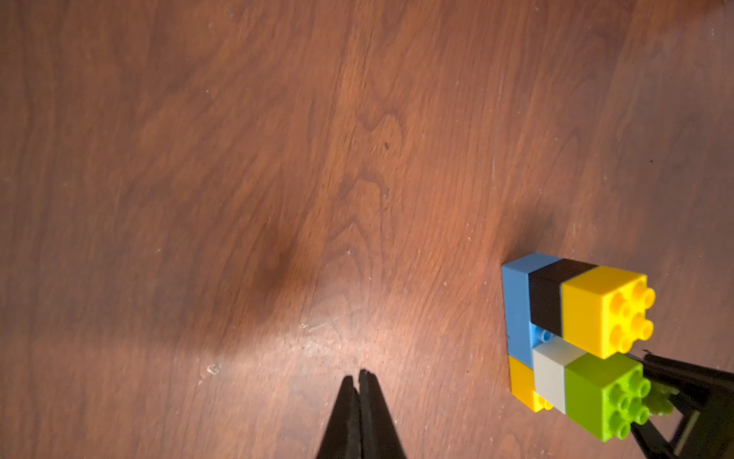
sensor-to-yellow brick seen at (595,310) distance ... 4.7 inches
depth reading for the spot at (393,61) ... 5.0 inches
depth to the long blue brick seen at (515,306) ... 6.4 inches
distance camera to the white brick seen at (549,373) ... 6.0 inches
the spot at (579,54) vs the lime green brick seen at (595,393) depth delta ... 1.4 inches
